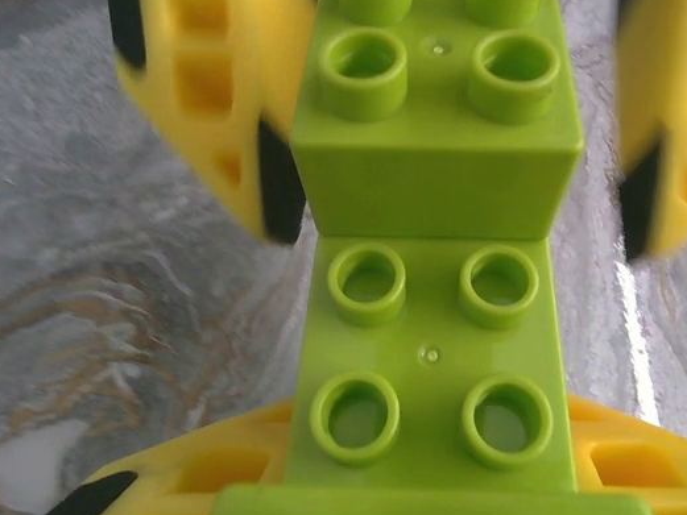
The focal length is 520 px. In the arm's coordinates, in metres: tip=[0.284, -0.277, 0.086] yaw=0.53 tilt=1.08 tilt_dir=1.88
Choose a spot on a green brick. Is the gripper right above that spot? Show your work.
Green brick: pixel (405, 154)
Where the gripper would land: (426, 421)
Gap right in the image ~ -0.022 m
Gap up in the image ~ 0.015 m
Image right, in the arm's axes = (cos(yaw), sin(yaw)) = (cos(0.53), sin(0.53)) = (0.863, 0.506)
Image up, in the arm's axes = (-sin(yaw), cos(yaw)) = (-0.506, 0.863)
Move = gap right * image right + gap up * image up = -0.022 * (0.863, 0.506) + 0.015 * (-0.506, 0.863) = (-0.027, 0.002) m
Target = tip + move = (0.284, -0.277) + (-0.027, 0.002) = (0.257, -0.275) m
Length of the move = sqrt((-0.027)**2 + 0.002**2) = 0.027 m
Lined up (within 0.02 m)? 0.027 >= 0.02, so no
